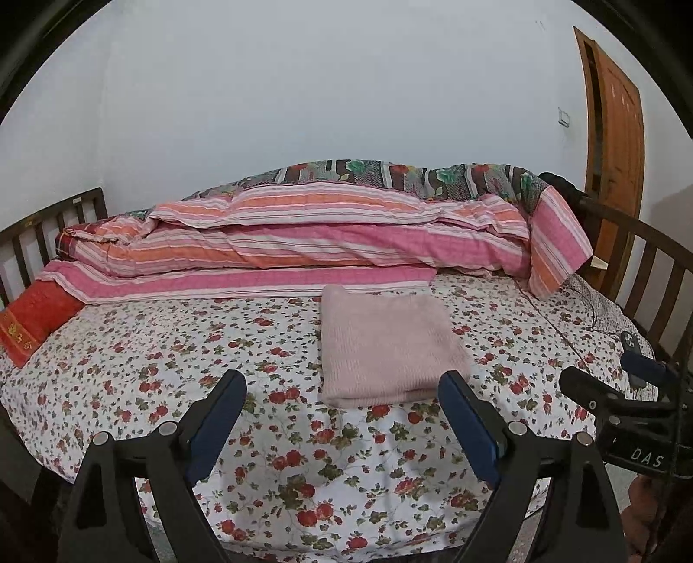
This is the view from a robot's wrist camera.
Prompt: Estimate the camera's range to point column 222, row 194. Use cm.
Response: 67.8 cm

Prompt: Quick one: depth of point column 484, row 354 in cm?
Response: 39.2 cm

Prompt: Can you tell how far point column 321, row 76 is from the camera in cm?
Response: 62.6 cm

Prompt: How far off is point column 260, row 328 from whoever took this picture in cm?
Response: 47.5 cm

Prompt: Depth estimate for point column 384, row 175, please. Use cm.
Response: 70.8 cm

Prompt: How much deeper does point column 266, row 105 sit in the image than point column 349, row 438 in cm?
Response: 38.8 cm

